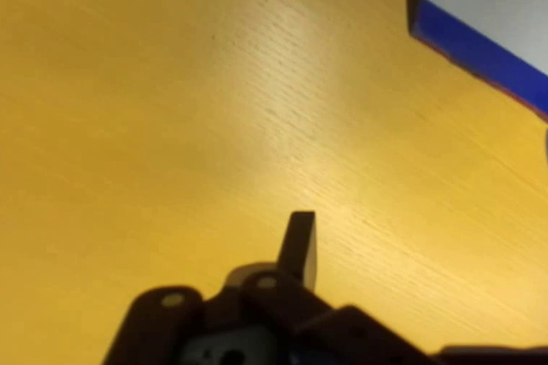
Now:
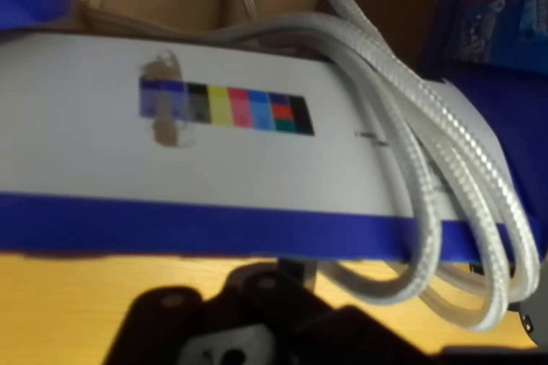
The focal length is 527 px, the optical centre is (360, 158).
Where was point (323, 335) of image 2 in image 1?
on the gripper
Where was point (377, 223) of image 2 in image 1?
out of view
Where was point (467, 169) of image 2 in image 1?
out of view
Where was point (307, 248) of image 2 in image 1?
out of view
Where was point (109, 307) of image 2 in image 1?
[309, 195]
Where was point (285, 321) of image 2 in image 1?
on the gripper
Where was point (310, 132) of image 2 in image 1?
out of view
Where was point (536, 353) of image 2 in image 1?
on the gripper
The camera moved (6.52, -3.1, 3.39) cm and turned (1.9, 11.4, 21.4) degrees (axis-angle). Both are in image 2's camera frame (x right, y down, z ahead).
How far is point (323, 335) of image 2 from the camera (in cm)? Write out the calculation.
Same point in image 1: it moves with the camera, so can't triangulate
Estimated depth: about 9.0 cm
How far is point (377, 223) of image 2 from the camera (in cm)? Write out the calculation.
Same point in image 1: out of view, so can't triangulate
Estimated depth: about 12.3 cm
